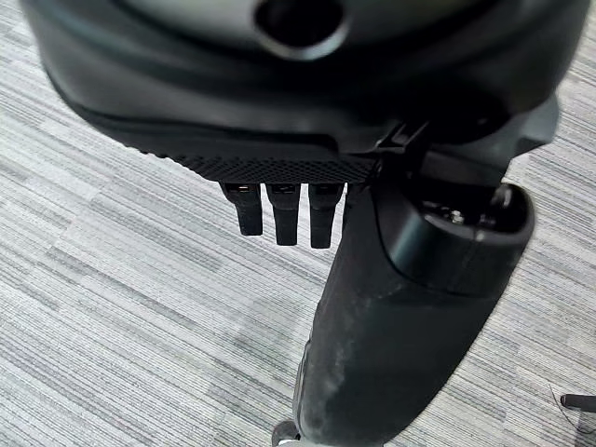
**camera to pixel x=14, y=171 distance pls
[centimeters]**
about 59.4 centimeters

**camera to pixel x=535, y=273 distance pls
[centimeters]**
about 60.9 centimeters

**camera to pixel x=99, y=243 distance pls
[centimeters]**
about 56.0 centimeters

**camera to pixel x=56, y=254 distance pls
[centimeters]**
about 54.7 centimeters

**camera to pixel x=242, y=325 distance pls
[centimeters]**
about 53.0 centimeters

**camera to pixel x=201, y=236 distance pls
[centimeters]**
about 58.0 centimeters

